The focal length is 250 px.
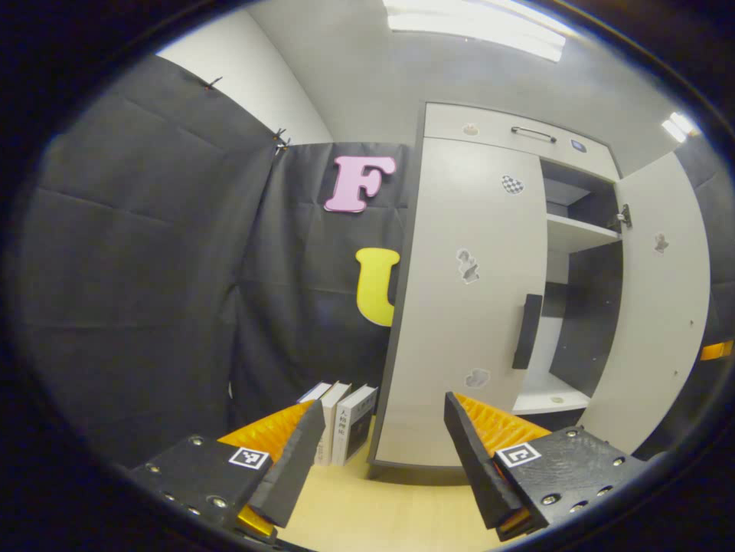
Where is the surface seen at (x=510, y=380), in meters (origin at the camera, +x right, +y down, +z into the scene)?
(0.267, 0.225, 0.366)

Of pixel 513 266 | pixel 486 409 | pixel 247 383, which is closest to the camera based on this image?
pixel 486 409

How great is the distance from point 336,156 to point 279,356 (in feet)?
3.505

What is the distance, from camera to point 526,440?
0.229ft

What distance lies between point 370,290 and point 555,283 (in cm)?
67.2

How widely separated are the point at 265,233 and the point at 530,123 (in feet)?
3.421

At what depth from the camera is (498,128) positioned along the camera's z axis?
40.3cm

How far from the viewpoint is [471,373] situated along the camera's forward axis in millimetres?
386

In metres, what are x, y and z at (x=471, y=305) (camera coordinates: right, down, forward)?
(0.181, 0.059, 0.398)

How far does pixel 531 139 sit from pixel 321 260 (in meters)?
0.856

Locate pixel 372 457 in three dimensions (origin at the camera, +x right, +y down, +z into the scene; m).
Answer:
(0.004, 0.466, 0.412)

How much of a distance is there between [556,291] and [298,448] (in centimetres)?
84.8

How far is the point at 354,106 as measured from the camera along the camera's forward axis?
1.864 m

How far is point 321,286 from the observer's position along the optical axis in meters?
0.957

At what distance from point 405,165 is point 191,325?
114.4 cm

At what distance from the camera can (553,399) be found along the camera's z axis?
1.356 ft

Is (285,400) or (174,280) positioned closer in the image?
(174,280)

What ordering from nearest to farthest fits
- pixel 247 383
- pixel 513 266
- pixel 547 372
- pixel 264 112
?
pixel 513 266, pixel 547 372, pixel 247 383, pixel 264 112

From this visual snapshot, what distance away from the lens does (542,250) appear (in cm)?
37.2

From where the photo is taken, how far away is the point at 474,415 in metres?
0.105

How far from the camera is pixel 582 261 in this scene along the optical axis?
0.532 metres

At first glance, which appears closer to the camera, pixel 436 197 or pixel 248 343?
pixel 436 197

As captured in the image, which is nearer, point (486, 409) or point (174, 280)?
point (486, 409)
